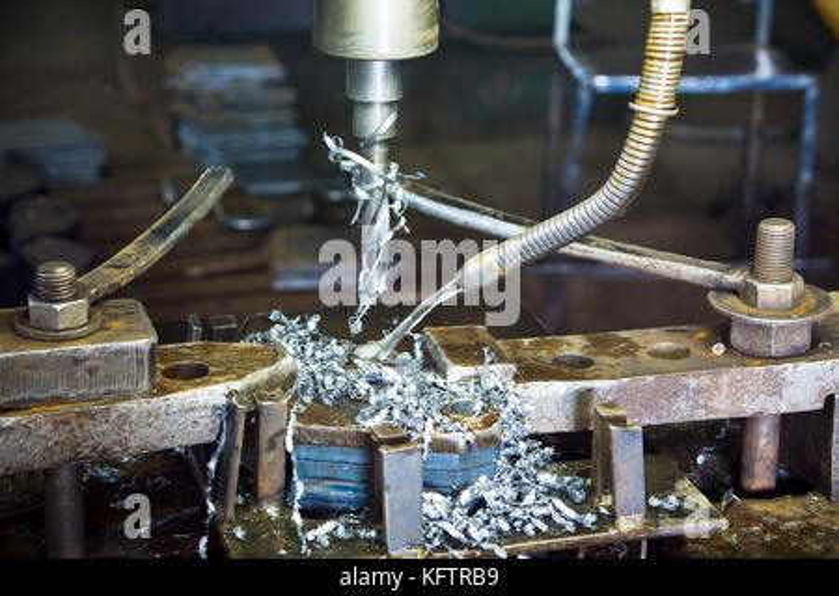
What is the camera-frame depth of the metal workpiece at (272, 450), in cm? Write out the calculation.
Edge pixels: (272, 396), (270, 506)
True size across the view ≈ 5.9 cm
Apparent size = sqrt((272 - 270)^2 + (506 - 396)^2) = 110 px
Focal length ≈ 2160 px
Distance from the camera = focal length * true size / apparent size = 2160 * 5.9 / 110 = 115.9 cm
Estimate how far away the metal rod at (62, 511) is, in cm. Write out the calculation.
Edge pixels: (62, 465), (65, 558)
True size across the view ≈ 4.9 cm
Apparent size = sqrt((65 - 62)^2 + (558 - 465)^2) = 93 px
Distance from the camera = focal length * true size / apparent size = 2160 * 4.9 / 93 = 113.8 cm
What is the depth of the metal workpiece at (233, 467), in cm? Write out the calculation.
Edge pixels: (237, 401), (223, 521)
True size across the view ≈ 6.4 cm
Apparent size = sqrt((237 - 223)^2 + (521 - 401)^2) = 121 px
Distance from the camera = focal length * true size / apparent size = 2160 * 6.4 / 121 = 114.2 cm
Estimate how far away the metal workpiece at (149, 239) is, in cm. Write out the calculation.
Edge pixels: (81, 298), (232, 170)
True size across the view ≈ 11.3 cm
Apparent size = sqrt((232 - 81)^2 + (298 - 170)^2) = 198 px
Distance from the camera = focal length * true size / apparent size = 2160 * 11.3 / 198 = 123.3 cm
